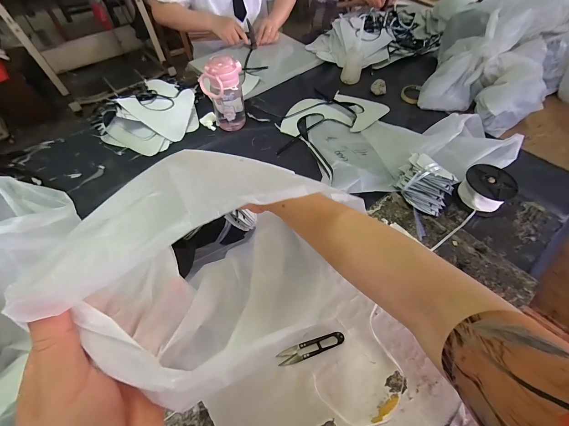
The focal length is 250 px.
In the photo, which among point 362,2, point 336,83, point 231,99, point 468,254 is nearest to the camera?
point 468,254

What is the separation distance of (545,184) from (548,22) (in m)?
0.51

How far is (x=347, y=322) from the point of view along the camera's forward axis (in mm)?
410

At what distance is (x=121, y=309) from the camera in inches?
6.99

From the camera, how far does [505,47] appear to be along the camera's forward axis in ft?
2.14

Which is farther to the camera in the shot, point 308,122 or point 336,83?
point 336,83

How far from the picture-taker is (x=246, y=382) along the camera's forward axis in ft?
1.19

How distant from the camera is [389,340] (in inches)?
15.36

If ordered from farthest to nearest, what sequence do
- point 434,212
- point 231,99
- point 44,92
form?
point 44,92 → point 231,99 → point 434,212

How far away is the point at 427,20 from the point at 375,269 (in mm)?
1306

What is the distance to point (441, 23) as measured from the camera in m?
1.06

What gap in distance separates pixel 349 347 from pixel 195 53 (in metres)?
1.24

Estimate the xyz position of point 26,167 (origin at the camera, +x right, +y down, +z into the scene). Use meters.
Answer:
(-0.636, -0.112, 0.628)

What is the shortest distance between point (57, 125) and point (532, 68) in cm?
260.8

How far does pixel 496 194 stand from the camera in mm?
493

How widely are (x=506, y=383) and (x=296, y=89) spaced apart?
857 millimetres

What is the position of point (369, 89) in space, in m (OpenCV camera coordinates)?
(0.280, -0.404, 0.835)

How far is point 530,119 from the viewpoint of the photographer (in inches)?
28.66

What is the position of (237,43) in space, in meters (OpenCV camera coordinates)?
(-0.168, -0.611, 0.917)

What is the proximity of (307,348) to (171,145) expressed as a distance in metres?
0.59

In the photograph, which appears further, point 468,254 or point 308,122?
point 308,122

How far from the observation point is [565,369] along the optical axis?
0.16m

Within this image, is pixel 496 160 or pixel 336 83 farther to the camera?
pixel 336 83
